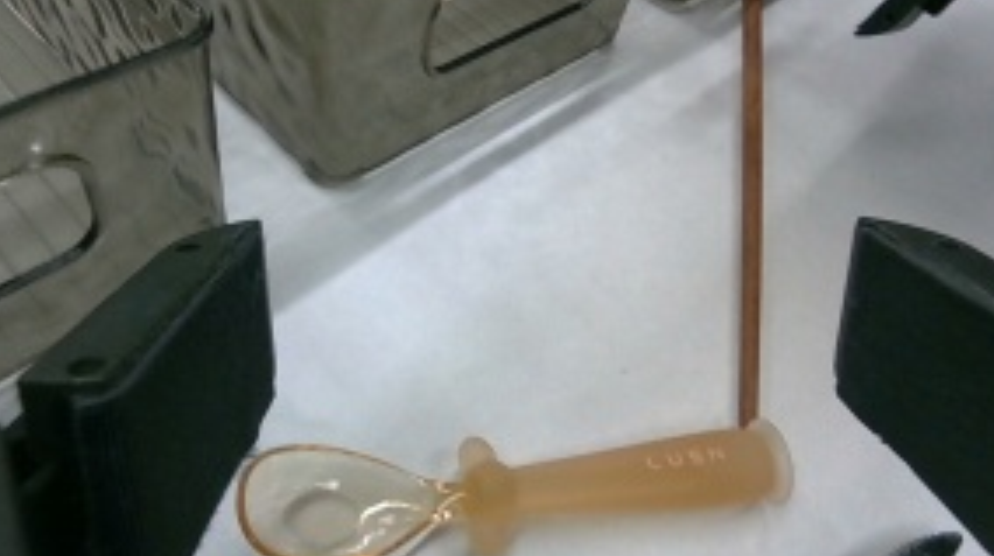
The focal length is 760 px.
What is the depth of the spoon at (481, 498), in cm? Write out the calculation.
Real size ~ 13.0 cm
Endpoints: (239, 511), (787, 482)
Size in pixels = sqrt((787 - 239)**2 + (511 - 482)**2) = 549 px
Distance = focal length * real size / size in pixels = 760 * 13.0 / 549 = 18.0 cm
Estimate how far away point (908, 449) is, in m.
0.086
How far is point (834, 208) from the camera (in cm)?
27.3
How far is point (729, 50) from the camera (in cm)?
32.9
